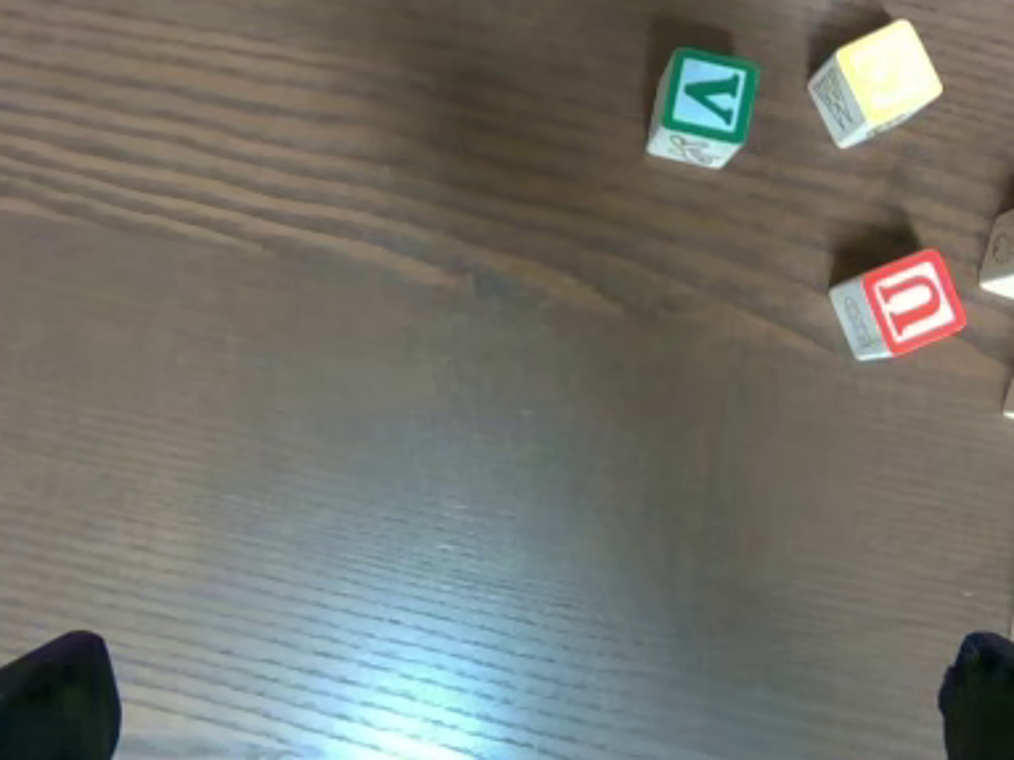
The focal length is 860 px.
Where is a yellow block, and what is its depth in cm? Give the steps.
Location: (882, 59)
Endpoints: (871, 36), (909, 112)
Size in pixels = sqrt((909 - 871)^2 + (112 - 36)^2) = 85 px
Real size ≈ 3.0 cm
Distance from the camera = focal length * real size / size in pixels = 860 * 3.0 / 85 = 30.4 cm
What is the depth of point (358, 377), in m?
0.32
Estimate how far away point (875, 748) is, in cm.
32.3
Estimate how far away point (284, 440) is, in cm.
32.1
